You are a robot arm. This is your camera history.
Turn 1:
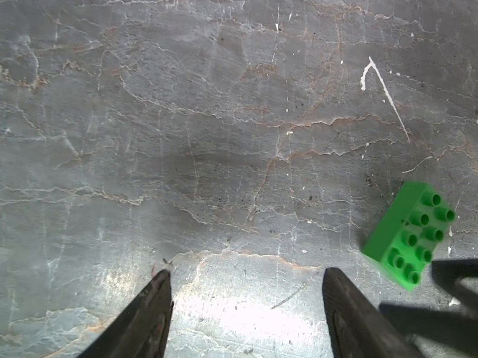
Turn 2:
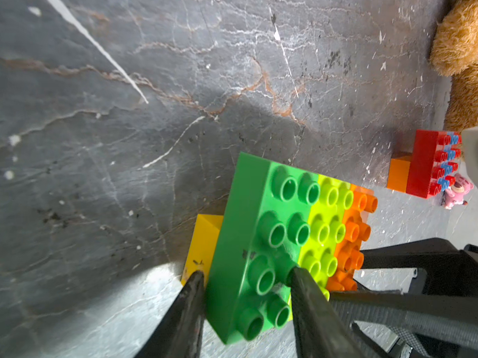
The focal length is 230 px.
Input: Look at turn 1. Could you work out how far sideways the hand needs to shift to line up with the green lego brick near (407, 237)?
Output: Right 4.2 in
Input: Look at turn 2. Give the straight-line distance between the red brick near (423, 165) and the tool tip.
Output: 8.9 in
